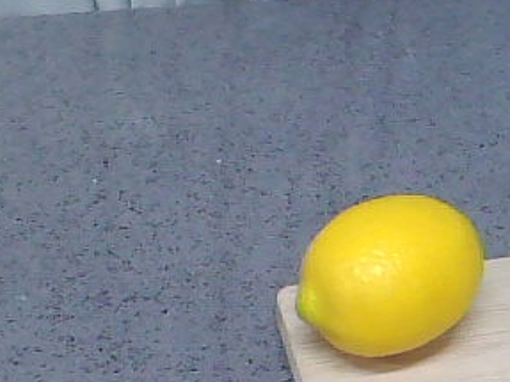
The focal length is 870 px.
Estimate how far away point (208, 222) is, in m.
0.479
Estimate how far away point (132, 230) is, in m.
0.473
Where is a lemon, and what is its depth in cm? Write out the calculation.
Pixel: (393, 269)
Endpoints: (301, 276), (480, 276)
Apparent size = 480 − 301 = 179 px
Real size ≈ 7.6 cm
Depth = focal length × real size ÷ apparent size = 870 × 7.6 ÷ 179 = 36.9 cm
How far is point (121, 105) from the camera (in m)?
0.555
